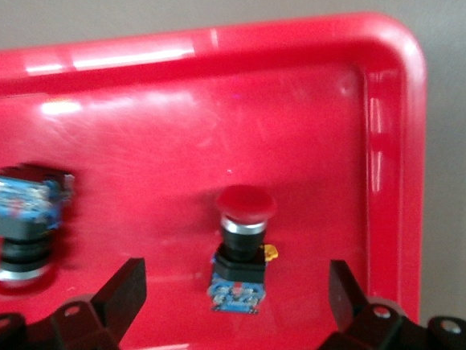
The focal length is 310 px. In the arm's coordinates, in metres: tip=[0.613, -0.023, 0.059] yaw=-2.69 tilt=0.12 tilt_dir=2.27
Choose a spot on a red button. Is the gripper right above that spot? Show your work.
Red button: pixel (241, 246)
Spot straight below the gripper: (239, 251)
Offset right in the picture ≈ 0.000 m
Offset up in the picture ≈ 0.003 m
Picture right, in the arm's axes = (cos(yaw), sin(yaw)) = (cos(-2.69), sin(-2.69)) = (-0.900, -0.436)
Picture up, in the arm's axes = (-sin(yaw), cos(yaw)) = (0.436, -0.900)
Move = offset right × picture right + offset up × picture up = 0.000 × (-0.900, -0.436) + 0.003 × (0.436, -0.900) = (0.001, -0.003) m
Target = tip + move = (0.613, -0.023) + (0.001, -0.003) = (0.614, -0.026) m
Length of the move = √(0.001² + (-0.003)²) = 0.003 m
Lined up (within 0.02 m)? 0.003 < 0.02, so yes
